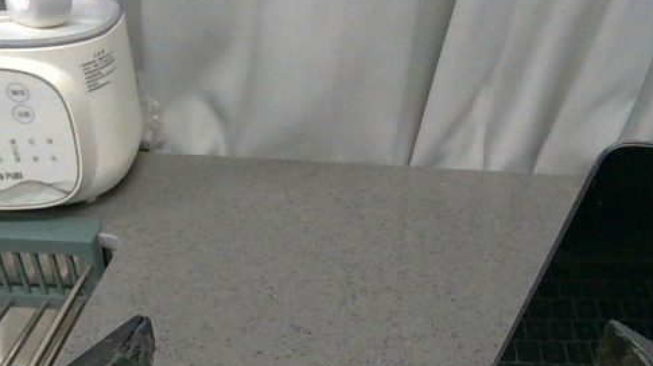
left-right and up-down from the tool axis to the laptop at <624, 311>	15.2 cm right; 11.1 cm down
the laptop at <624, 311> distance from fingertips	24.0 cm
